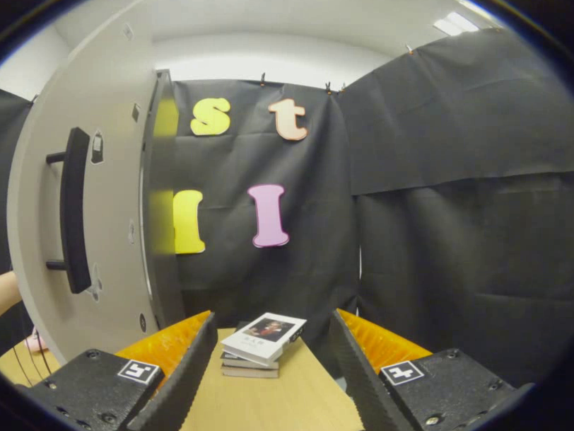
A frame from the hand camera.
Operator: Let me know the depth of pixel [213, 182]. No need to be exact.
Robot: Approx. 95 cm.
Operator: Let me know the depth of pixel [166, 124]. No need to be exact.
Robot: Approx. 52 cm.
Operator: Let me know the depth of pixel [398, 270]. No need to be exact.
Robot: Approx. 81 cm.
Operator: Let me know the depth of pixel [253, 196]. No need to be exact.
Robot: Approx. 96 cm.
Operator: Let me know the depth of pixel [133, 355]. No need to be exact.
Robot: Approx. 7 cm.
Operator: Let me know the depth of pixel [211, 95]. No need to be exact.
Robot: Approx. 95 cm.
